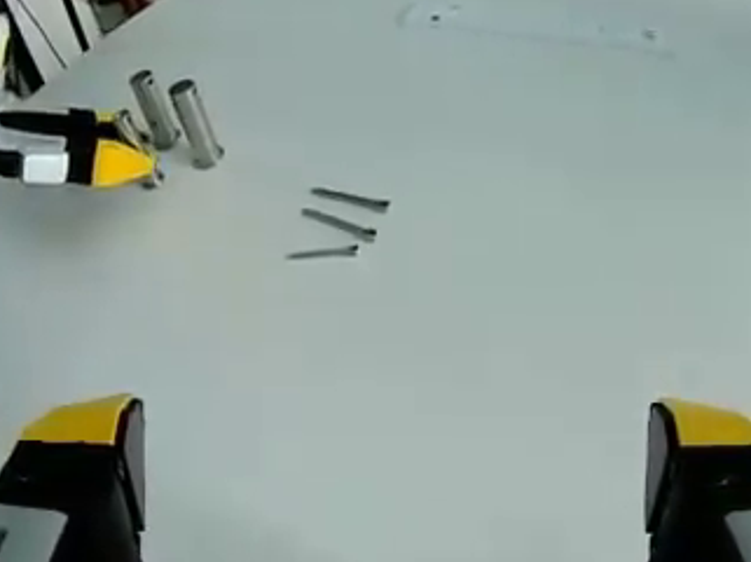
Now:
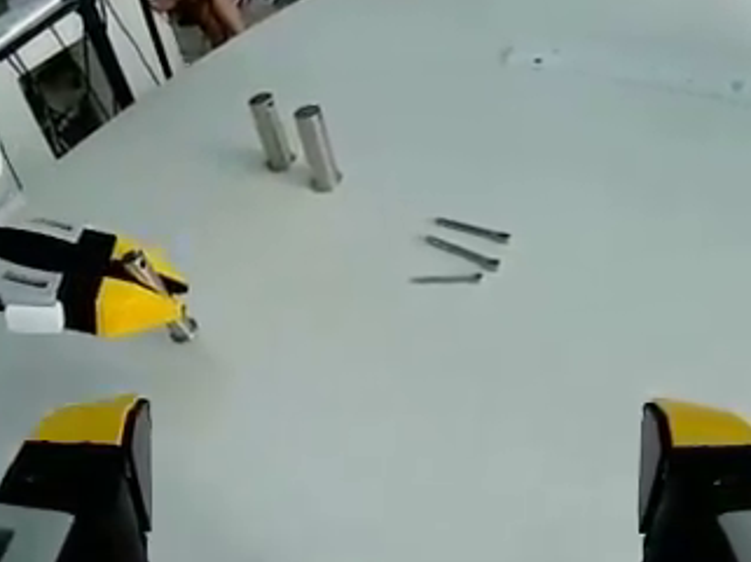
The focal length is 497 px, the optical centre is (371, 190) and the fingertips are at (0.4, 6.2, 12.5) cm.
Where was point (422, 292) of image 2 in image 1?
[295, 268]
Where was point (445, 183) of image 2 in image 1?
[333, 152]
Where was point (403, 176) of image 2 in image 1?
[289, 147]
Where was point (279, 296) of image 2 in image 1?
[154, 280]
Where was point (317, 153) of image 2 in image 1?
[195, 129]
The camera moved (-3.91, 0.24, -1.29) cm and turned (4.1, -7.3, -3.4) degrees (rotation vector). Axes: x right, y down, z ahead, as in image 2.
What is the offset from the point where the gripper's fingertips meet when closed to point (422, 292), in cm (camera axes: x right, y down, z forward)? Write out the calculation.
Same point in image 1: (295, 268)
Lens distortion: small
Corrected for the turn = (295, 268) rotated by (-4.1, 7.3, 3.4) degrees = (353, 301)
Parallax in x = 353 - 422 = -69 px
Pixels from centre = 353 - 371 = -18 px
Depth = (focal length × move right - pixels from centre × move ahead) / parallax = (497 × (-3.91) - (-18) × (-1.29)) / (-69) = (-1943.27 - 23.22) / (-69) = -1966.49 / (-69) = 28.5 cm
Right of the camera = (x - centre x) × depth / focal length = (422 - 371) × 28.5 / 497 = 2.9 cm
Down from the camera = (y - centre y) × depth / focal length = (292 - 190) × 28.5 / 497 = 5.8 cm
Offset = (right, down, depth) - fingertips = (2.9, 5.8, 28.5) - (0.4, 6.2, 12.5) = (2.5, -0.4, 16.0) cm
Between the fingers? no
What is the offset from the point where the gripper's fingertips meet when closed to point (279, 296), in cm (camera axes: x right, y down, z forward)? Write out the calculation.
Same point in image 1: (154, 280)
Lens distortion: too large to triangulate
Estimated depth ≈ 29.9 cm
Right of the camera ≈ -5.7 cm
Down from the camera ≈ 6.5 cm
Offset = (right, down, depth) - fingertips = (-5.7, 6.5, 29.9) - (0.4, 6.2, 12.5) = (-6.1, 0.3, 17.4) cm
Between the fingers? no
